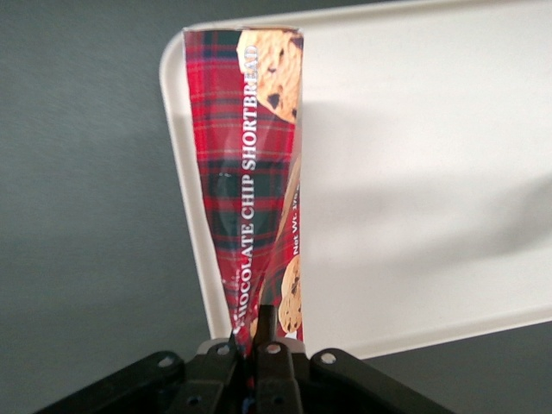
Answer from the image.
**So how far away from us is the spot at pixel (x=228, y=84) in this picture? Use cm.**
That's 9.3 centimetres.

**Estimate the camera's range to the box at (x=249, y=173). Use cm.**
Somewhere near 9.8 centimetres.

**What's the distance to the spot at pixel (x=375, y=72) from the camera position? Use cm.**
24.3 centimetres from the camera.

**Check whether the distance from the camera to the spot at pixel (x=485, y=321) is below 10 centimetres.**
no

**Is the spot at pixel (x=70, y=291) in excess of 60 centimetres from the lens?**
no

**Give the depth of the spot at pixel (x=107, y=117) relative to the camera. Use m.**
The depth is 0.231 metres.

